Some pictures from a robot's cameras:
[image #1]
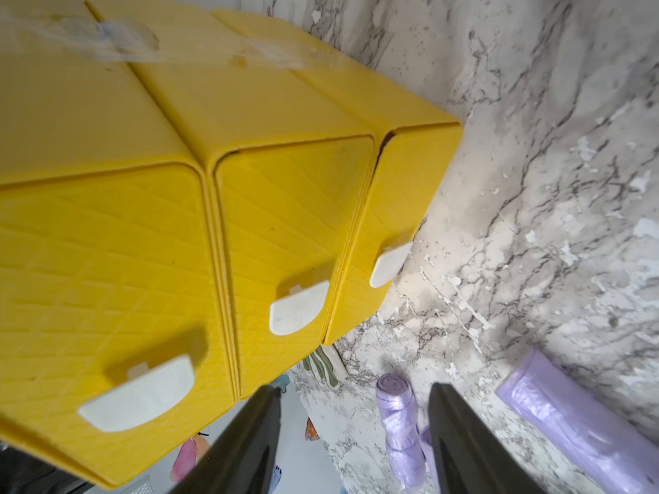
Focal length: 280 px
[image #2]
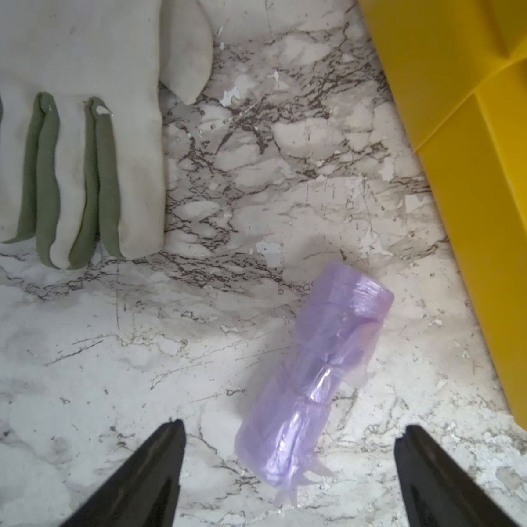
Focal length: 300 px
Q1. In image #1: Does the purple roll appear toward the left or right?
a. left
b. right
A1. b

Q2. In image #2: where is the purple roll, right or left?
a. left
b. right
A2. b

